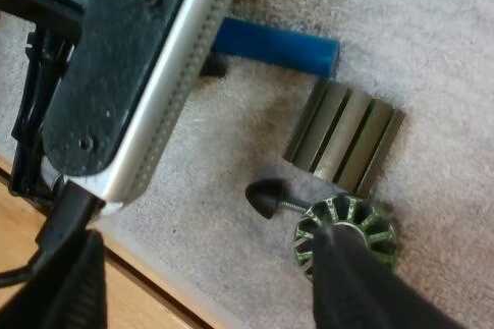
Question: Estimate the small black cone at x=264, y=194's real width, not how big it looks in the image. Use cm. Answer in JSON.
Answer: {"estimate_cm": 1.8}

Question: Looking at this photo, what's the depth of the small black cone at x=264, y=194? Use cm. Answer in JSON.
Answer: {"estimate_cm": 28.9}

